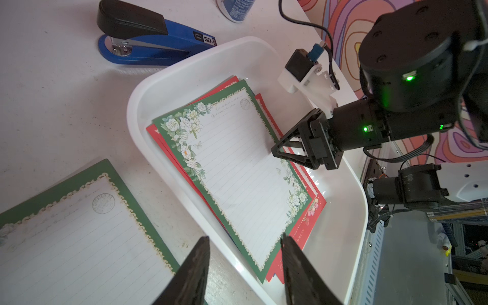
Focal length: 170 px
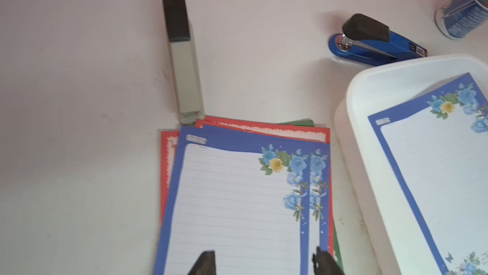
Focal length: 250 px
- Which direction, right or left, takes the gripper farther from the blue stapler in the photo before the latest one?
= right
